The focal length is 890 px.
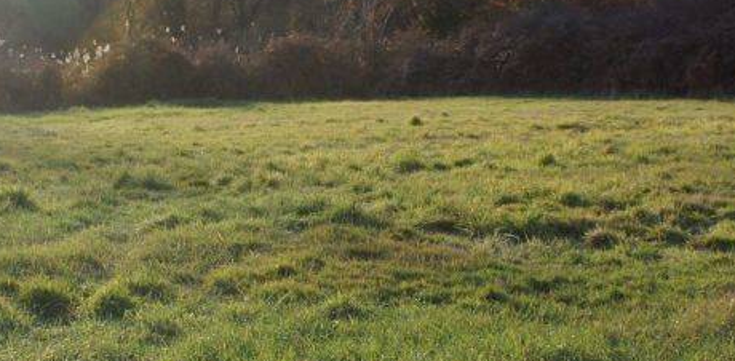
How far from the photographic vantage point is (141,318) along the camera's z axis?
505 cm

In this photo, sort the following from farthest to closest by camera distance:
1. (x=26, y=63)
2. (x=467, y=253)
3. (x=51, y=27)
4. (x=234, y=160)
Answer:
(x=51, y=27), (x=26, y=63), (x=234, y=160), (x=467, y=253)

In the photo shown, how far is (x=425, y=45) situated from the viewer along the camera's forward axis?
2655 centimetres

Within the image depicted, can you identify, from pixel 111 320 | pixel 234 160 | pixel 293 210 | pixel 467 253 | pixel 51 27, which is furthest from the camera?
pixel 51 27

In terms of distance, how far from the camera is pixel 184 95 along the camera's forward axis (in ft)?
82.9

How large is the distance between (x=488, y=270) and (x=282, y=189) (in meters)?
3.66

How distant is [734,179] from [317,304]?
557 centimetres

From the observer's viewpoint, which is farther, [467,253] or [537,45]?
[537,45]

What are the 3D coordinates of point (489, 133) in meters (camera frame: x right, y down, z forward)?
(1.85, -0.71, 13.62)

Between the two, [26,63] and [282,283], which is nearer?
[282,283]

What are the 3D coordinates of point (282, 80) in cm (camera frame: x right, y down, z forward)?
(-251, -292, 2609)

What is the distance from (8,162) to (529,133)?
7.39 meters

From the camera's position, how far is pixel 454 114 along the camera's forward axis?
57.5ft

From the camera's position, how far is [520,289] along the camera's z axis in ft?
19.0

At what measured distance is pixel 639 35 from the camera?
23231mm

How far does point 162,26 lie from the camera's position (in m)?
36.1

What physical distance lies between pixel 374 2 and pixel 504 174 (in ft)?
73.3

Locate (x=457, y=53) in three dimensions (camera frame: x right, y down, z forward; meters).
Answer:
(2.63, -3.71, 26.26)

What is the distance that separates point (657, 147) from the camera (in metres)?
11.2

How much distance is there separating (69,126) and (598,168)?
10.6 meters

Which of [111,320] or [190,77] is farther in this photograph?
[190,77]

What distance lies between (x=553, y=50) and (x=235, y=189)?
17.0m

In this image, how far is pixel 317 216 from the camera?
25.5ft
